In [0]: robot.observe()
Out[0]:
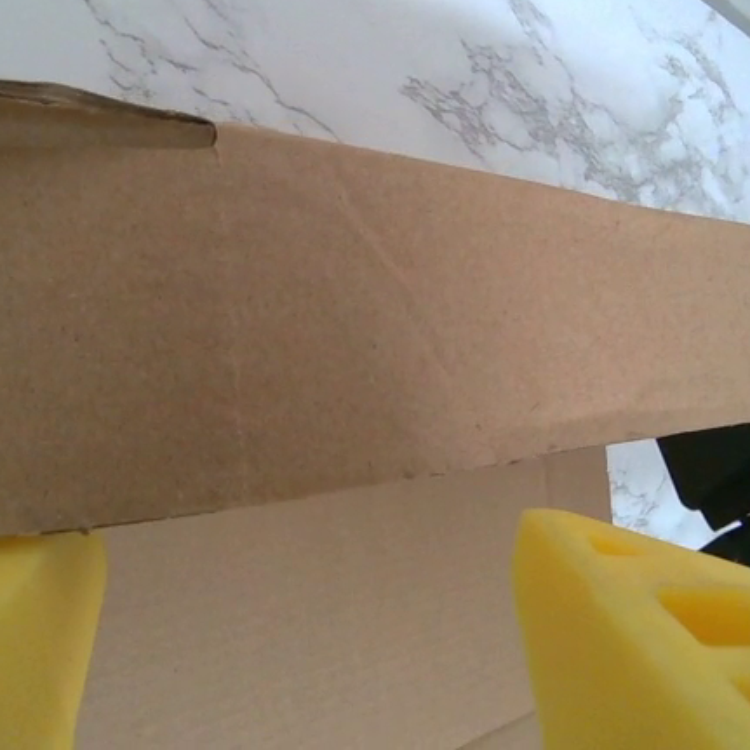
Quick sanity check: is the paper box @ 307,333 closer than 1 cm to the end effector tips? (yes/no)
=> no
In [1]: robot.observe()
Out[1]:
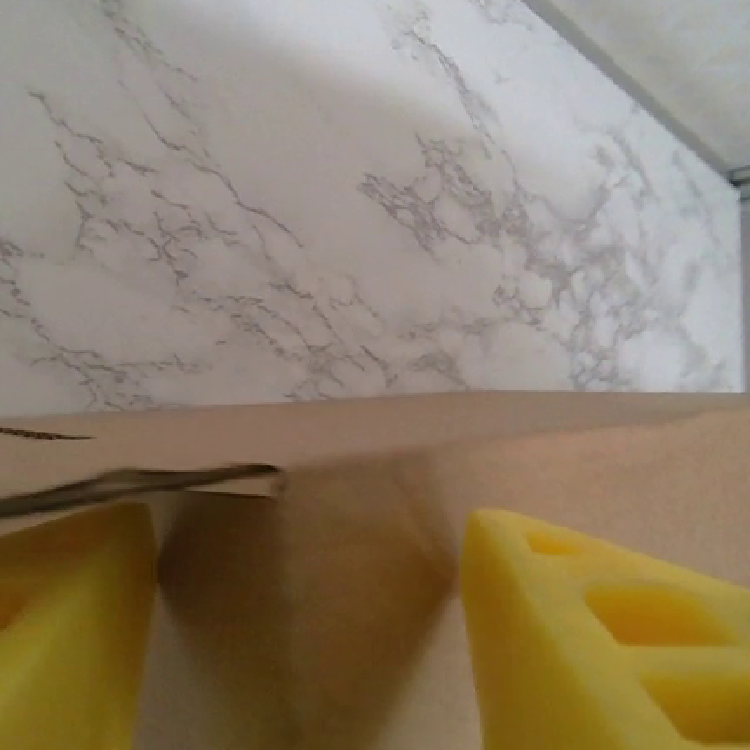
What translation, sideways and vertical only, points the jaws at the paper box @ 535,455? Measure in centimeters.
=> right: 3.7 cm / up: 0.0 cm
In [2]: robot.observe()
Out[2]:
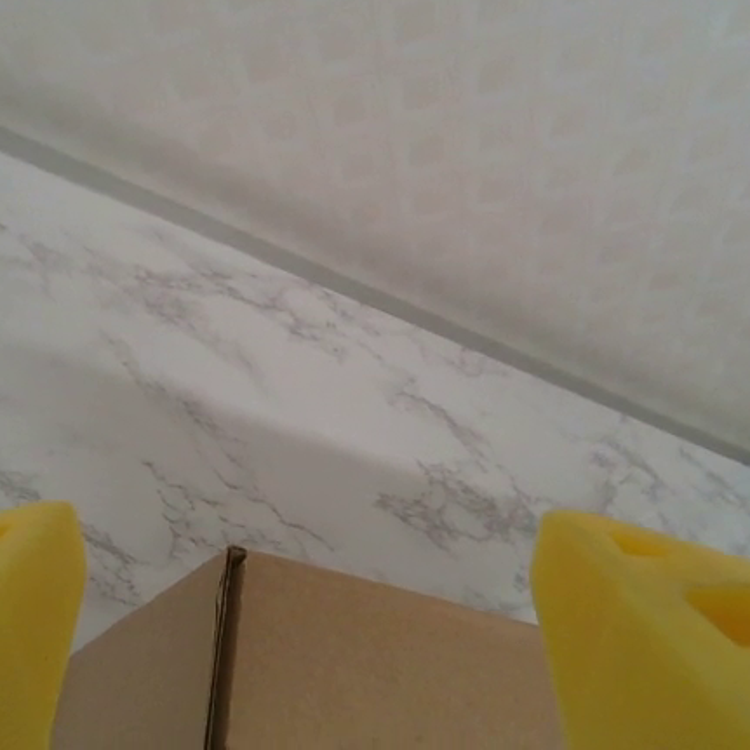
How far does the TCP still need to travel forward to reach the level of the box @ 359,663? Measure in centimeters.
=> roughly 4.8 cm
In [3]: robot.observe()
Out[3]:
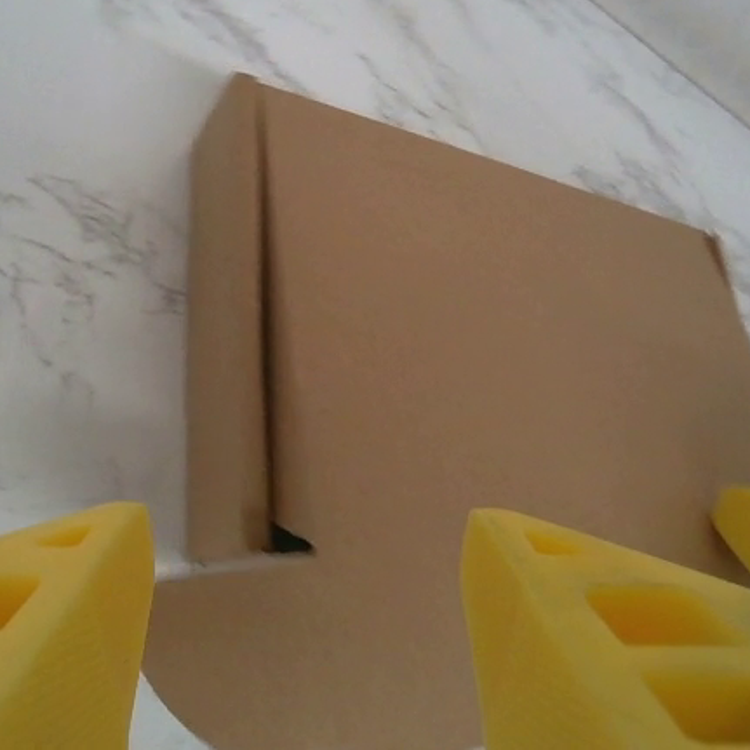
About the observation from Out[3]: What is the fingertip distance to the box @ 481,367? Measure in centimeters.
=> roughly 14.9 cm
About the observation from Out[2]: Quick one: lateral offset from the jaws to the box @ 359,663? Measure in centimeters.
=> right: 1.3 cm
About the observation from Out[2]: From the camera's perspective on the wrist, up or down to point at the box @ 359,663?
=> down
